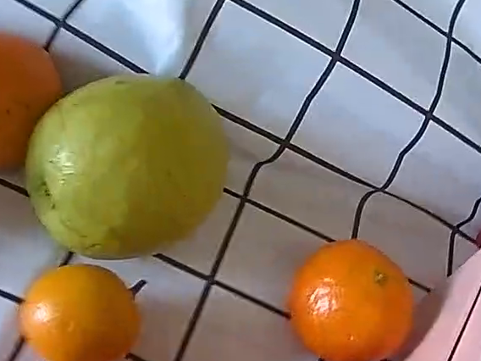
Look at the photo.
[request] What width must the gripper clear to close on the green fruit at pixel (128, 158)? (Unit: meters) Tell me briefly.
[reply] Close to 0.062m.
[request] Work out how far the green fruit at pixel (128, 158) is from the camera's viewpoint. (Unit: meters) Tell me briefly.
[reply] Roughly 0.180m.
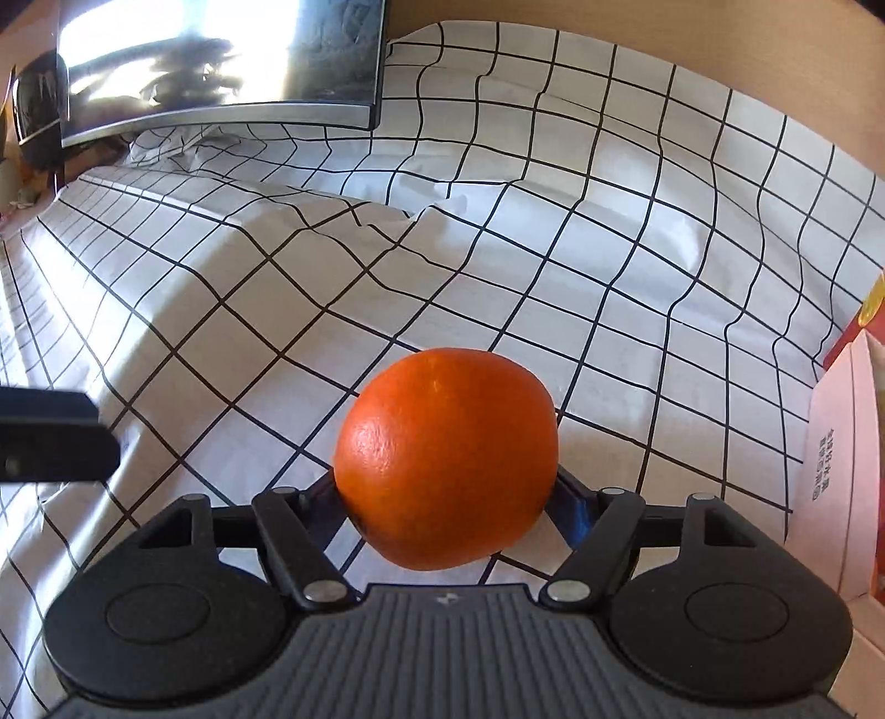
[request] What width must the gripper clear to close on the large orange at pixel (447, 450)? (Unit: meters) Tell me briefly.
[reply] Close to 0.062m.
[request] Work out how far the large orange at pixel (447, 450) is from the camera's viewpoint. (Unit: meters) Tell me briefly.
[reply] Roughly 0.095m.
